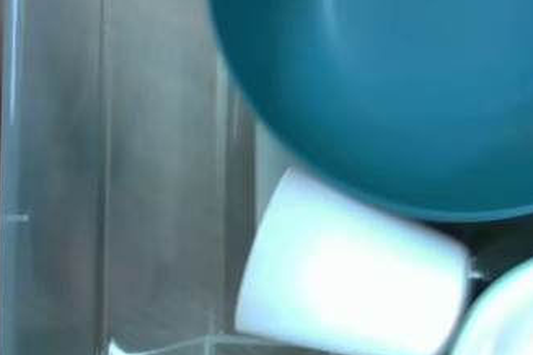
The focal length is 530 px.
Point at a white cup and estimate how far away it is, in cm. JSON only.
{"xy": [356, 280], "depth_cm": 20.4}
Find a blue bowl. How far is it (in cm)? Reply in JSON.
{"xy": [478, 56], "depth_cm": 23.9}
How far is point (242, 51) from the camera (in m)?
0.240
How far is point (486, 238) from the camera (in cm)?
26.0
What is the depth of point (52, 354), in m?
0.301
